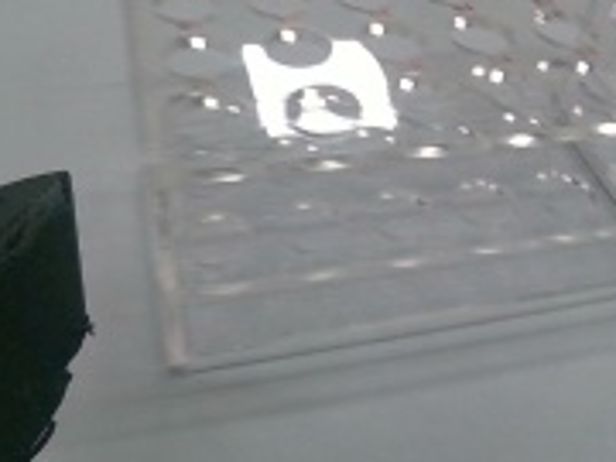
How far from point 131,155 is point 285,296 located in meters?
0.080

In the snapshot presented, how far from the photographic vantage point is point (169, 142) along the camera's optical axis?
0.152 metres

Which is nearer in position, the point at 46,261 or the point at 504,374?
the point at 46,261

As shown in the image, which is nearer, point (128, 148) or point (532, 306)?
point (532, 306)

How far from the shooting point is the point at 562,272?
22.5cm

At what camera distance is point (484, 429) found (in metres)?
0.190

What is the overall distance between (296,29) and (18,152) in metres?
0.118

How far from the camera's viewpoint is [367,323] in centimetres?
20.9

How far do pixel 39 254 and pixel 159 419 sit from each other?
11.6cm

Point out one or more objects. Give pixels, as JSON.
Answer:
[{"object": "empty clear plastic rack", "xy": [436, 145]}]

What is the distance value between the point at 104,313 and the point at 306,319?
2.20 inches

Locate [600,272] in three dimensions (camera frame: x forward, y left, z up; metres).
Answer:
(0.227, -0.090, -0.012)

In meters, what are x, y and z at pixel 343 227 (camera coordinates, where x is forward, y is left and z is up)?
(0.184, -0.009, 0.001)

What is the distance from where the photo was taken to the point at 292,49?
0.585ft

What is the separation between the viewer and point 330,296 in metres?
0.213

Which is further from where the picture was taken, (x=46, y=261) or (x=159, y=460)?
(x=159, y=460)

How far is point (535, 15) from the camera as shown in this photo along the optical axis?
0.642ft

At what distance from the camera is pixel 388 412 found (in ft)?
0.630
